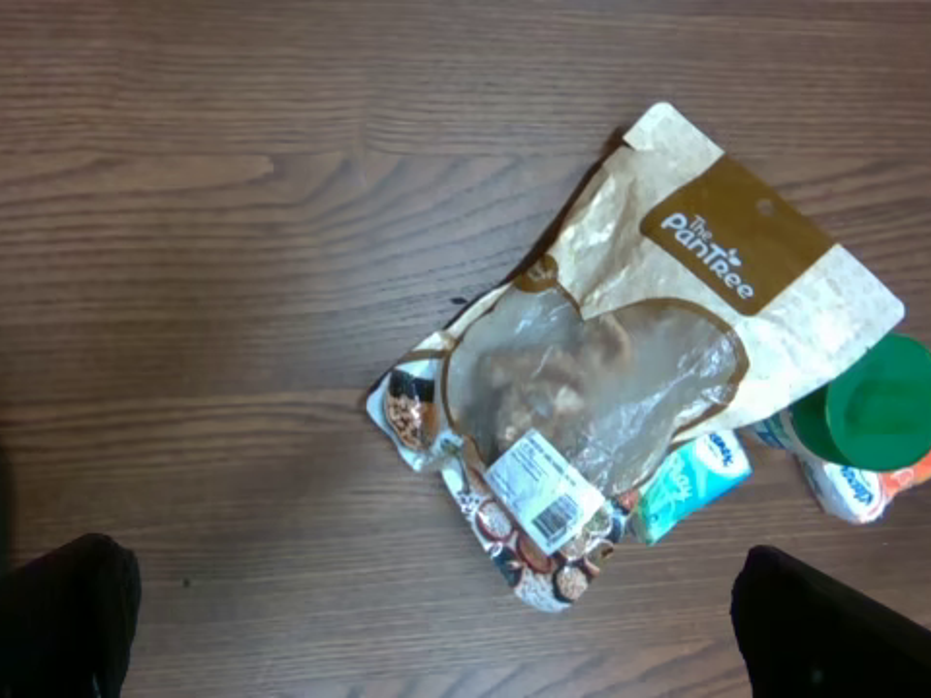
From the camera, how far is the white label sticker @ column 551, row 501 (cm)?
29.2 centimetres from the camera.
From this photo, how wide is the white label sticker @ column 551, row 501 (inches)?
Around 1.9 inches across.
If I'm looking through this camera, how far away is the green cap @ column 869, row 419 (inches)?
About 11.3 inches.
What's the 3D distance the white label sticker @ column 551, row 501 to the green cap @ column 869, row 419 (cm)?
I'd say 15.1 centimetres.
